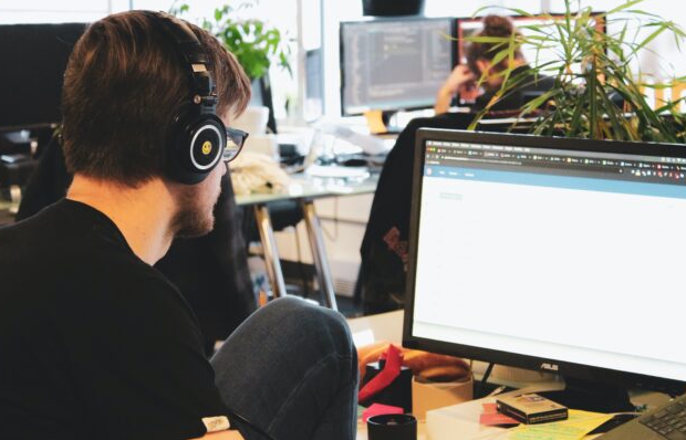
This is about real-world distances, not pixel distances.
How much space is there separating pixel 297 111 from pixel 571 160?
4.54m

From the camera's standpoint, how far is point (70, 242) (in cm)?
107

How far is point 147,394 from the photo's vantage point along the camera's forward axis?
985 mm

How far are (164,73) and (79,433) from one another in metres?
0.37

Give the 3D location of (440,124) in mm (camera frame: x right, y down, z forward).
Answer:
(269, -263, 3019)

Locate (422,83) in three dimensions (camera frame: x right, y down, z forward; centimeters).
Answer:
(34, -60, 478)

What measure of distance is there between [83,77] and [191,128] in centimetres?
12

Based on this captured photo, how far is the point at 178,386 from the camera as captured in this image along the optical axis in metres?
0.99

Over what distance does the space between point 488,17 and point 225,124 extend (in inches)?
122

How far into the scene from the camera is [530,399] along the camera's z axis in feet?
5.18

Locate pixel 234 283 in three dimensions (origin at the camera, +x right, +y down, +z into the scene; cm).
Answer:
(-31, 18, 310)

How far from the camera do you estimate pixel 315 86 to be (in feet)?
15.7

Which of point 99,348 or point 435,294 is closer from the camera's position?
point 99,348

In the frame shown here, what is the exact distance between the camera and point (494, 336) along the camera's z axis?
157 centimetres

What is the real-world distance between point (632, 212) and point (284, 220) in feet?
10.2

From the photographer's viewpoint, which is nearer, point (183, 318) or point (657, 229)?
point (183, 318)

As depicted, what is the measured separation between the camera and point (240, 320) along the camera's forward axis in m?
3.13

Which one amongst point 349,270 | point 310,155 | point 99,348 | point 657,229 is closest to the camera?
point 99,348

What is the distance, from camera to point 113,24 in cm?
116

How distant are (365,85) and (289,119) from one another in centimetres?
157

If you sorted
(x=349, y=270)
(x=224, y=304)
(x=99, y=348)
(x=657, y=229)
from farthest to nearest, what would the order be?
(x=349, y=270)
(x=224, y=304)
(x=657, y=229)
(x=99, y=348)

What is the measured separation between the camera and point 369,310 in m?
3.17
